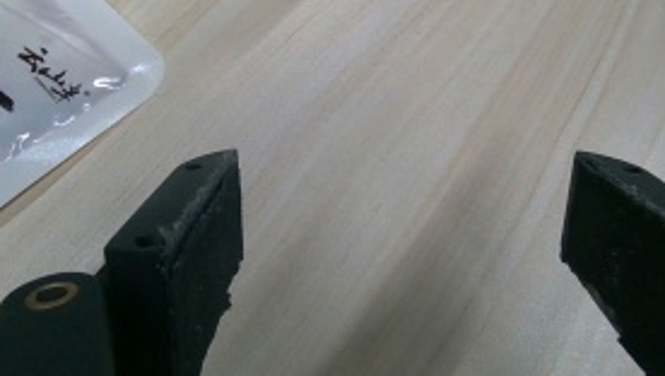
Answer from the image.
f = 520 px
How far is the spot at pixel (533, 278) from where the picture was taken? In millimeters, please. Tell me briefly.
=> Depth: 132 mm.
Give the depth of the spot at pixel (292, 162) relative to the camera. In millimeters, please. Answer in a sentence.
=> The camera is 139 mm from the spot at pixel (292, 162).
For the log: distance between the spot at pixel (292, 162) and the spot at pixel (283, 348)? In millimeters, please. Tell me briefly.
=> Around 46 mm, point to point.
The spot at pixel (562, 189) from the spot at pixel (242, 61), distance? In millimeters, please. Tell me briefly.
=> Roughly 96 mm.
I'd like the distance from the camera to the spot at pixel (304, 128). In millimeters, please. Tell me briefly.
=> Maybe 142 mm.
